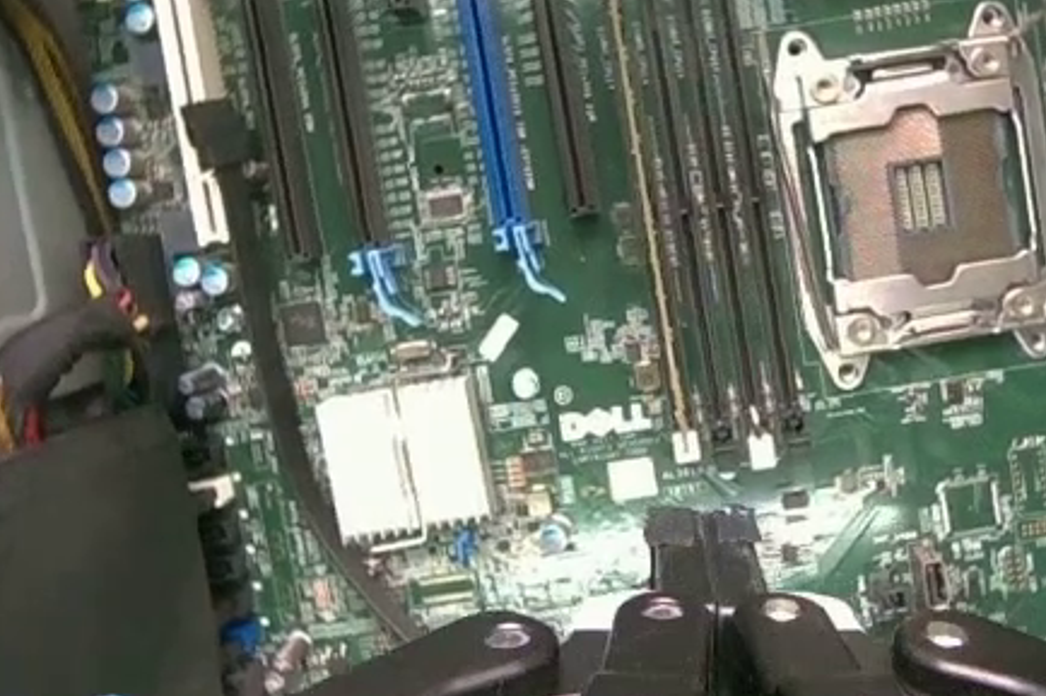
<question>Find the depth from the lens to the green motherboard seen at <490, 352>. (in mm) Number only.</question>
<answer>276</answer>
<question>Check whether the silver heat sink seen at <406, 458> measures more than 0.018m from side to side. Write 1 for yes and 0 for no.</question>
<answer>1</answer>
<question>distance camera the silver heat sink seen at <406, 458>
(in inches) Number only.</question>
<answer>10.5</answer>
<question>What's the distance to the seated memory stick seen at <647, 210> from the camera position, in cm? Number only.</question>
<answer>26.9</answer>
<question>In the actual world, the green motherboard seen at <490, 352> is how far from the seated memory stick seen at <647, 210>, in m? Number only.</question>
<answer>0.062</answer>
